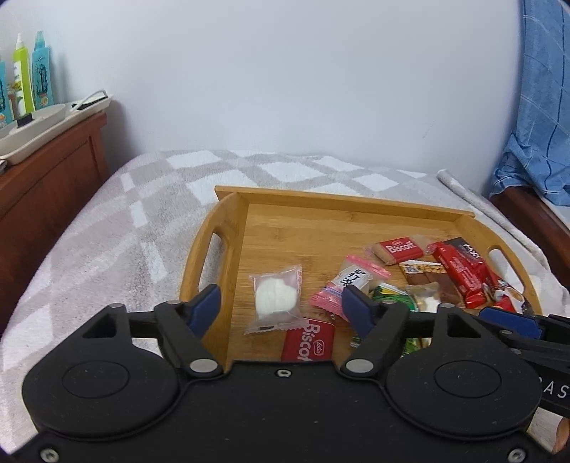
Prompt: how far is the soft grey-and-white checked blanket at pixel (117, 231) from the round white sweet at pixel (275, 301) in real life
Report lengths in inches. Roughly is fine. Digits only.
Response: 9

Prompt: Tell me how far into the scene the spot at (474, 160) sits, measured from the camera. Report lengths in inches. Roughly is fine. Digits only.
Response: 22

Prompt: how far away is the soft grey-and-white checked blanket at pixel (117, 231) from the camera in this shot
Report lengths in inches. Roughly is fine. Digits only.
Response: 11

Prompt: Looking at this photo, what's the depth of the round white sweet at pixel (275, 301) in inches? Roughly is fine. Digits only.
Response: 8

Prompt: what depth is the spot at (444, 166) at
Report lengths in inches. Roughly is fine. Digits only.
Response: 22

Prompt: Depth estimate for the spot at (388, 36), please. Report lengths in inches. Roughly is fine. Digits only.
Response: 15

